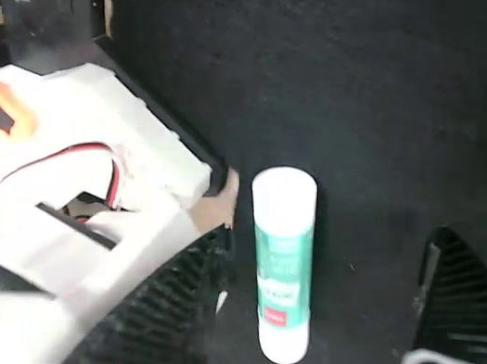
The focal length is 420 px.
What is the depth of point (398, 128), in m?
0.121
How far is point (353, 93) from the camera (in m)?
0.120
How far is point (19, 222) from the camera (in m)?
0.131
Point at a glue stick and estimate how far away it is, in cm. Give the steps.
Location: (284, 261)
Endpoints: (256, 265), (312, 265)
Size in the image = 312 - 256 = 56 px
True size ~ 2.0 cm
Depth = focal length * true size / size in the image = 420 * 2.0 / 56 = 15.0 cm
